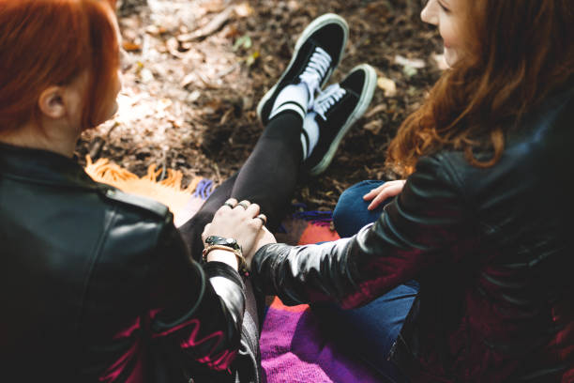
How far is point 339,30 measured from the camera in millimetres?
2873

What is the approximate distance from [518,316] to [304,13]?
9.61 feet

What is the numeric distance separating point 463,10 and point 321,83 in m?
1.86

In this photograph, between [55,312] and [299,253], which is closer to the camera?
[55,312]

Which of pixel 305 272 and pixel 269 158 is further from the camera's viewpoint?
pixel 269 158

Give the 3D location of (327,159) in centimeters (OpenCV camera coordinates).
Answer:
(24, -19, 253)

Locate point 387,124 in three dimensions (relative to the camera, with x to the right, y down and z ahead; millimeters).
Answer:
(668, -445, 2826)

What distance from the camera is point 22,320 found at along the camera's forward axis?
0.84 metres

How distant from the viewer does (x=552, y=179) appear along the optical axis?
0.90 m

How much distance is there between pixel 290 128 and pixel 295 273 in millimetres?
1081

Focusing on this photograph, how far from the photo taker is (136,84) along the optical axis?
9.68ft

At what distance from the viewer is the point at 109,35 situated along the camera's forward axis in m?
0.87

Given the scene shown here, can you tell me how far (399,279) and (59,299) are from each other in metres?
0.82

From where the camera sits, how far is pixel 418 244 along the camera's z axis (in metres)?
1.04

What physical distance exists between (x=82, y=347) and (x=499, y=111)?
102cm

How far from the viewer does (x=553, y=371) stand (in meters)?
1.18

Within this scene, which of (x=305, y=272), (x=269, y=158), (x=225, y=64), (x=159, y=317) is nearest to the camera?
(x=159, y=317)

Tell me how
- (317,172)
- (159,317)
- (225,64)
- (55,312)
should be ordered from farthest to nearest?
(225,64) > (317,172) > (159,317) > (55,312)

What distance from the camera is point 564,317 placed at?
3.59ft

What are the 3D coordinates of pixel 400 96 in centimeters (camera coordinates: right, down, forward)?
(79, -66, 297)

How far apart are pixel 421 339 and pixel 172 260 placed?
0.82 m

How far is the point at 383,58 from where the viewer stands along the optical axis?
3154 millimetres

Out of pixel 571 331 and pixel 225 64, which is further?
pixel 225 64
